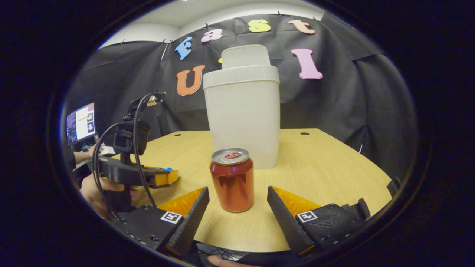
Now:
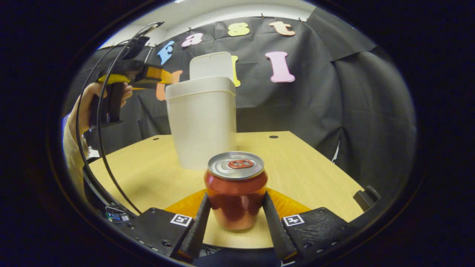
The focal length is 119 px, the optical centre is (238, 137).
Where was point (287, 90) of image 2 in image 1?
[315, 87]
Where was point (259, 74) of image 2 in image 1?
[287, 70]
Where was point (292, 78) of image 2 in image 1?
[320, 75]
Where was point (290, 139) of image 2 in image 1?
[320, 136]
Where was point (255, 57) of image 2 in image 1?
[280, 53]
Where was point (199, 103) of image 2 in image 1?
[247, 91]
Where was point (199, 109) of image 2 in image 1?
[248, 99]
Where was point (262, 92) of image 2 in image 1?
[292, 88]
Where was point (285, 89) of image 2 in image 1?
[313, 86]
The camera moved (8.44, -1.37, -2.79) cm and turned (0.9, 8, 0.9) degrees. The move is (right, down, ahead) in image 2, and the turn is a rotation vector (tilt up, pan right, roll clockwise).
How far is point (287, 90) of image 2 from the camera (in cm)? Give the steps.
Match in image 1: (315, 87)
Lens distortion: too large to triangulate
Estimated depth ~ 67.2 cm
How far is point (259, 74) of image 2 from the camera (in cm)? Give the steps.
Match in image 1: (287, 70)
Lens distortion: too large to triangulate
Estimated depth ~ 68.1 cm
